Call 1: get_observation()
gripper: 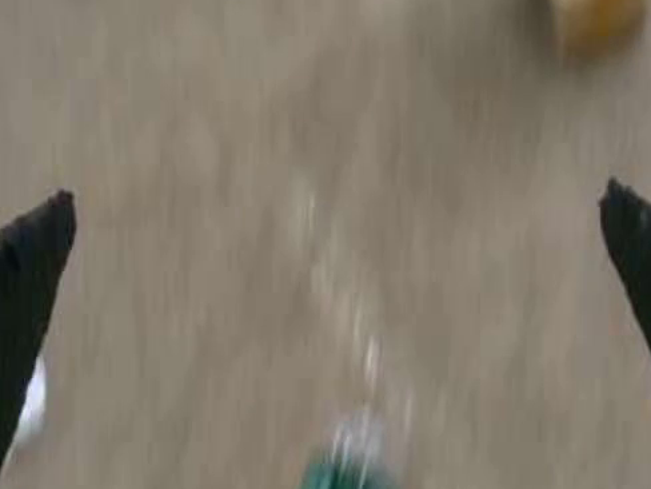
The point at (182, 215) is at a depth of 22.8 inches.
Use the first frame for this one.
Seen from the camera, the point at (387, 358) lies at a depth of 19.0 inches.
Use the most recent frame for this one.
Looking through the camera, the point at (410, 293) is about 19.9 inches away.
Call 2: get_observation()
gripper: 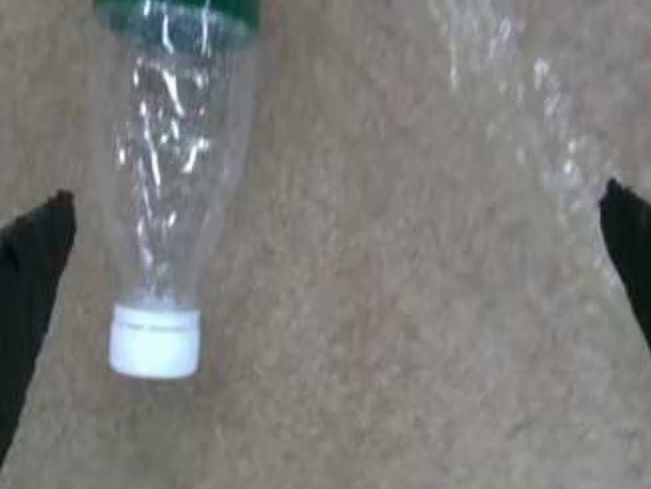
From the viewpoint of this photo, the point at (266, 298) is 10.8 inches away.
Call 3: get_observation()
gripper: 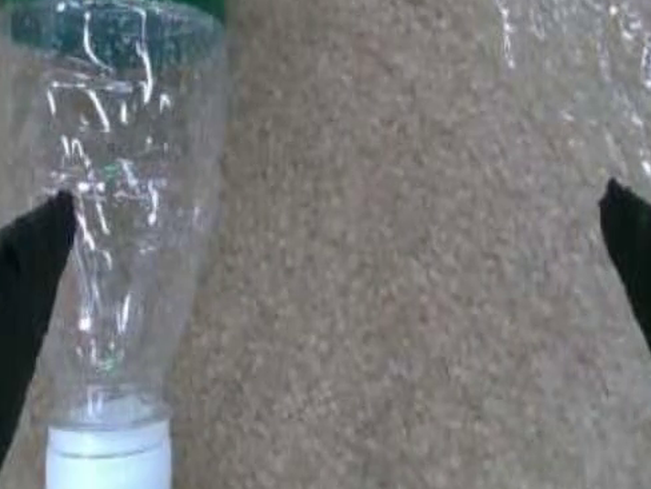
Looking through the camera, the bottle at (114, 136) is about 6.1 inches away.
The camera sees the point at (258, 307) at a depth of 8.0 inches.
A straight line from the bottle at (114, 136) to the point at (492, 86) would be 4.7 inches long.
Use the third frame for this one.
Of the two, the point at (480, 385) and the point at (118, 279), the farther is the point at (480, 385).
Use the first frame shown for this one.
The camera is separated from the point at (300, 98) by 24.4 inches.
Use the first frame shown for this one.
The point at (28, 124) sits 26.4 inches from the camera.
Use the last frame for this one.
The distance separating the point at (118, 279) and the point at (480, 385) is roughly 4.4 inches.
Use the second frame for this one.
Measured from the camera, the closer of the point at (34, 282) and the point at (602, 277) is the point at (34, 282).
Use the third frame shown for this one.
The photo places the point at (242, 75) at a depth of 8.1 inches.
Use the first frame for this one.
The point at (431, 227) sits 20.8 inches from the camera.
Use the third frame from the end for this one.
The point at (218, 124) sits 24.5 inches from the camera.
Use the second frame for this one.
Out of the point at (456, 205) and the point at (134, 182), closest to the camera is the point at (134, 182).
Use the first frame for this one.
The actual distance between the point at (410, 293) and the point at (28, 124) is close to 17.0 inches.
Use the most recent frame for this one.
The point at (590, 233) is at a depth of 8.3 inches.
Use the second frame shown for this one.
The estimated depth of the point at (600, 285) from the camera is 11.8 inches.
